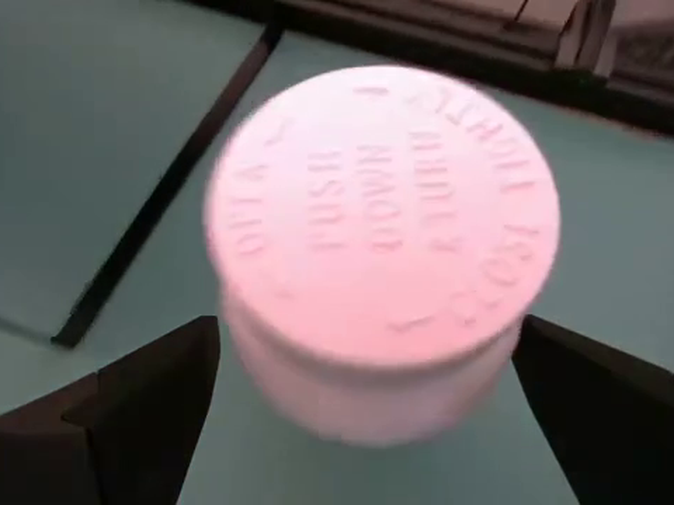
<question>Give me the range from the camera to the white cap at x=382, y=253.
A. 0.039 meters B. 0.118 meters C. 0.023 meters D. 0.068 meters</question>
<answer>D</answer>
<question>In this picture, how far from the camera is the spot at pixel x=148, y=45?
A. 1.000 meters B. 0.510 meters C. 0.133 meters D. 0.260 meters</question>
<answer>D</answer>
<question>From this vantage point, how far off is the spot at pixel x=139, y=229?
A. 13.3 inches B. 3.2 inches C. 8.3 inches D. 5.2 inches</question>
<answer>C</answer>
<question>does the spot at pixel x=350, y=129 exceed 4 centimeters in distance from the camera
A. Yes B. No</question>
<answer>A</answer>
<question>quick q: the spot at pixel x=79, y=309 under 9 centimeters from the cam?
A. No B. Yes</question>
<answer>A</answer>
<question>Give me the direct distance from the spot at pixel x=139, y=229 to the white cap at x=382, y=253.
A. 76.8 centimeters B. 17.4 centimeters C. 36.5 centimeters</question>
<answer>B</answer>
